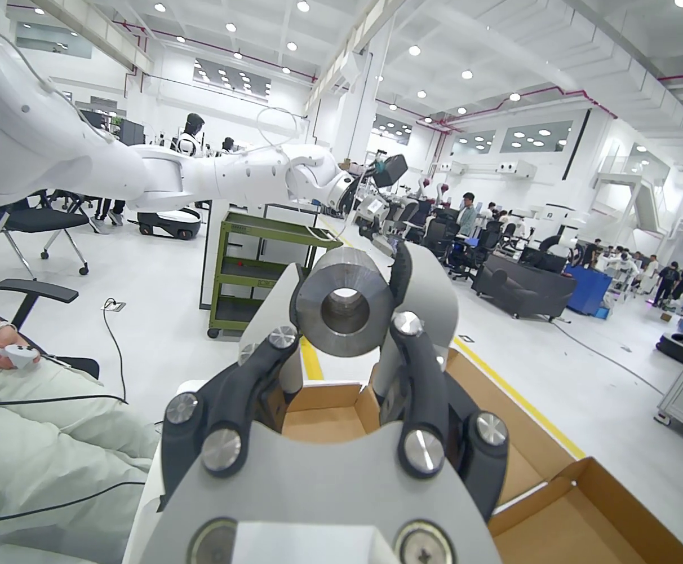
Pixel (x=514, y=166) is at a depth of 5.19 m.
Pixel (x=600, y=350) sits 2.67 m from the camera.
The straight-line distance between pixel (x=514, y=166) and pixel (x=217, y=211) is 5.86 m.
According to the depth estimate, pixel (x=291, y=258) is 1.91 m from the camera.
